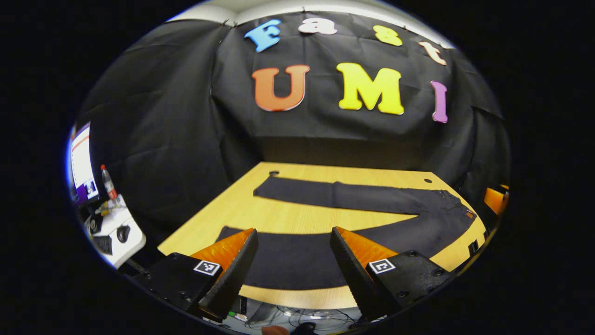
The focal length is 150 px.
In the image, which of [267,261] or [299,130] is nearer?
[267,261]

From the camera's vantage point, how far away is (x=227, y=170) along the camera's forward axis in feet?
2.72

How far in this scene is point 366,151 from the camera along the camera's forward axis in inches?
26.41

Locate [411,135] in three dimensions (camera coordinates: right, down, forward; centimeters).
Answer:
(59.0, -20.4, 57.0)

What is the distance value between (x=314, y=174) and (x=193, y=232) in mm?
514

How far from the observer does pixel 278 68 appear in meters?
0.56

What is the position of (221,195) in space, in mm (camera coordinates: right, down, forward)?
(-256, 97, 462)

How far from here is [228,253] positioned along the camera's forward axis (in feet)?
0.28

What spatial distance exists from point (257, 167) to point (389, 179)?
2.132ft

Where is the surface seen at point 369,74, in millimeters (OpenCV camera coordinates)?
(347, -516, 499)

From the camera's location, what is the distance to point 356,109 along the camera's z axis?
0.58 m

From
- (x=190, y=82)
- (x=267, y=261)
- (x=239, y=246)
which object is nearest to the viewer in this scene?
(x=239, y=246)

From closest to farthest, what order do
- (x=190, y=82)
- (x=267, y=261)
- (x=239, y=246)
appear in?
1. (x=239, y=246)
2. (x=267, y=261)
3. (x=190, y=82)

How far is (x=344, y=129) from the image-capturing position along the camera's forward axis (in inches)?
25.21

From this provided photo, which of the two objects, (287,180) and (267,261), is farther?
(287,180)

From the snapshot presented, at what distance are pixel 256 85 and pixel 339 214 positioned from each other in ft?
2.45

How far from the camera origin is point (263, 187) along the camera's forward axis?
50.0cm

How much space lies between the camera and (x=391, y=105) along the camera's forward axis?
0.54 meters

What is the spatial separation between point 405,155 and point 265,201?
0.72 metres

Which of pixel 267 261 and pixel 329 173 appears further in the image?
pixel 329 173

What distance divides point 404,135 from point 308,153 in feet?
1.69

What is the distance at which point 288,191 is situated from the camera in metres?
0.47

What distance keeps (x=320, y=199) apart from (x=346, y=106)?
0.48 m
